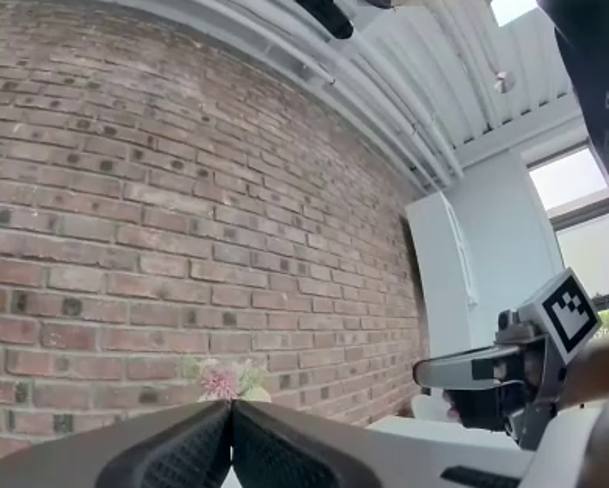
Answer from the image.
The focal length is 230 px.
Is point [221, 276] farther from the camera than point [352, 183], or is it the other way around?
point [352, 183]
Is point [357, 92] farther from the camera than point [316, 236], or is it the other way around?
point [357, 92]
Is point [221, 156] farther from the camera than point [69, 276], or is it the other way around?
point [221, 156]
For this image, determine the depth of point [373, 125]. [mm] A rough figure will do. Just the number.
2011
